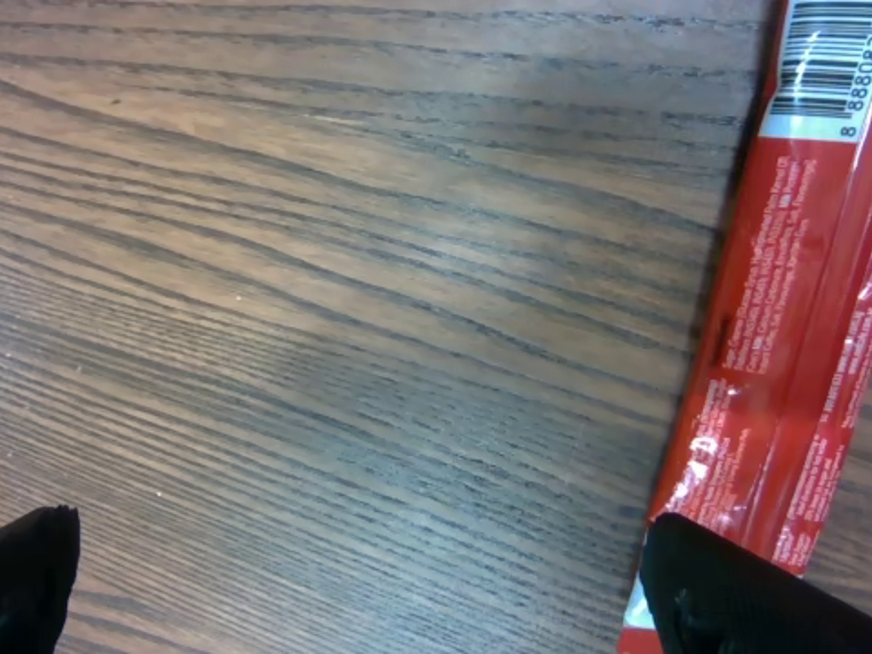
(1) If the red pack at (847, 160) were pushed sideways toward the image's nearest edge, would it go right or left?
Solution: right
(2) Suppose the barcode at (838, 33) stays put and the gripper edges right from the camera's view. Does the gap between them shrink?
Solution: yes
